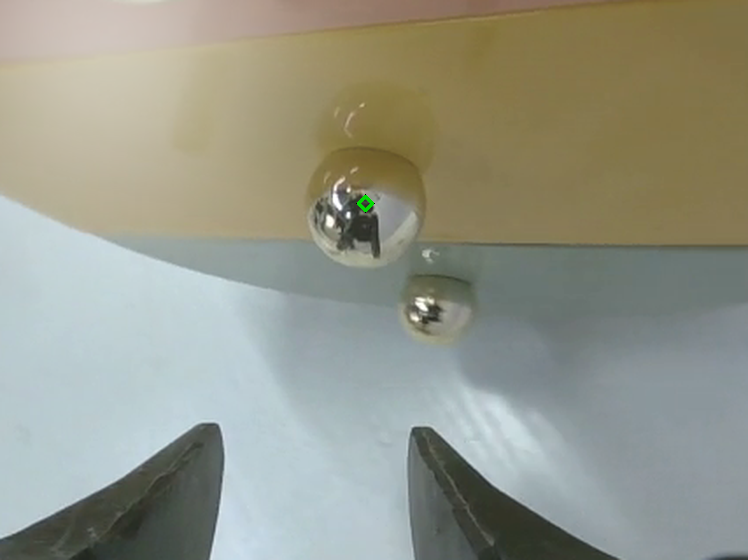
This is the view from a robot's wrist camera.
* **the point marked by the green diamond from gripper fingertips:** 55 millimeters
